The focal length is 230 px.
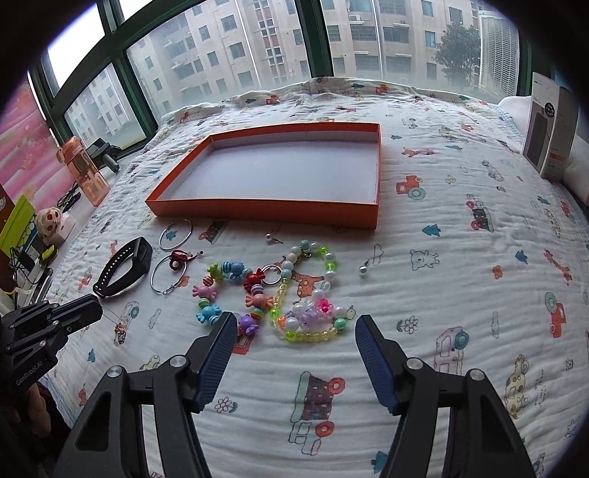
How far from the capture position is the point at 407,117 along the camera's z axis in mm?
360

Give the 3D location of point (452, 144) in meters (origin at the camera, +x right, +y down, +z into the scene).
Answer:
(0.253, -0.158, 0.285)

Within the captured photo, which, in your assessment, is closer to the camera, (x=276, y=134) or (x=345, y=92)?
(x=276, y=134)

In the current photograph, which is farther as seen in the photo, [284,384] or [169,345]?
[169,345]

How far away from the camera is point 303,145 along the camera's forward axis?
1.093ft

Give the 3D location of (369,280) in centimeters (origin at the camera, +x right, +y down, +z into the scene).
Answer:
(5.8, 3.1, 17.0)

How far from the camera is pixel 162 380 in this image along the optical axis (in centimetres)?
5.8

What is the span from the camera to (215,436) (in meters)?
0.105

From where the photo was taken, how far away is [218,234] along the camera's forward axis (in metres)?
0.239

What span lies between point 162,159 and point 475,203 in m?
0.588

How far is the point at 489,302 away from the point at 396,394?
14.0 cm

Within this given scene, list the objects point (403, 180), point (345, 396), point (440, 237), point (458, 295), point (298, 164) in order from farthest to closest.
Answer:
point (298, 164), point (403, 180), point (440, 237), point (458, 295), point (345, 396)

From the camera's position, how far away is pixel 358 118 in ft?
1.239

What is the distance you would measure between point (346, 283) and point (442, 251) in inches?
3.60

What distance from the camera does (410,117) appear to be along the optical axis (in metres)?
0.357

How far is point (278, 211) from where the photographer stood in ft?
0.715

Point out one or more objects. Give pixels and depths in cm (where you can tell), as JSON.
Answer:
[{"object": "quilted bed cover", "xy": [463, 287], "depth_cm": 14.5}, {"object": "grey box", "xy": [549, 129]}, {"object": "pale bead bracelet", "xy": [313, 317]}, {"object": "candy bead bracelet", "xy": [226, 291]}]

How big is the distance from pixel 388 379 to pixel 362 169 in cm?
24.6
